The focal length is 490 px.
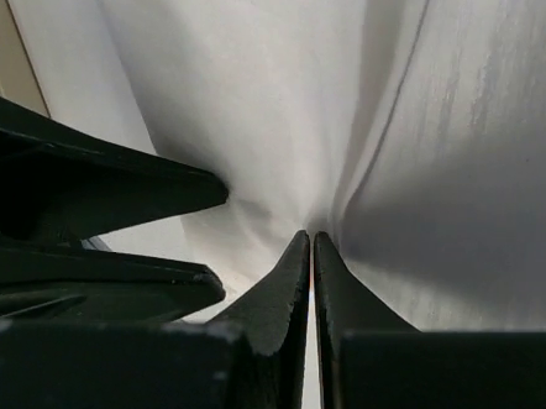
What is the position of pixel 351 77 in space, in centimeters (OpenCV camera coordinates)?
(1.8, -2.9, 10.9)

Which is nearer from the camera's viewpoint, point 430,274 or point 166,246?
point 430,274

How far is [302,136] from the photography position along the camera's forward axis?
5.22 inches

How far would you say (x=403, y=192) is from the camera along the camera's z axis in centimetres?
11.3

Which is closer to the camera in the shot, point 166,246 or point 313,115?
point 313,115

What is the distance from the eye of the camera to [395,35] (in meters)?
0.095

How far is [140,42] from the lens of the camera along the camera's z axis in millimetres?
181

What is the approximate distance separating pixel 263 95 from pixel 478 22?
6.8 cm

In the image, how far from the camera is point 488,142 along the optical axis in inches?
3.57

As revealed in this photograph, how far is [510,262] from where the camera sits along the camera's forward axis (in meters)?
0.099

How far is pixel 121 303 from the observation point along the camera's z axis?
0.135 metres

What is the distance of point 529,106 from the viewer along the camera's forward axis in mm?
81

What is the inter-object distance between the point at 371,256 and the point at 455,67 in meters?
0.060

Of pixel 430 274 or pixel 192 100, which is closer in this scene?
pixel 430 274

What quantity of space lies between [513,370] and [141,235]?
27.2 centimetres

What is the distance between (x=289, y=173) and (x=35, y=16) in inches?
7.91

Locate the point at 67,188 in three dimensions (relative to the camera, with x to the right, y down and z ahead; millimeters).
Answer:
(-63, -5, 154)

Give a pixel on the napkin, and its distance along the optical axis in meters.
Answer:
(295,71), 0.123 meters
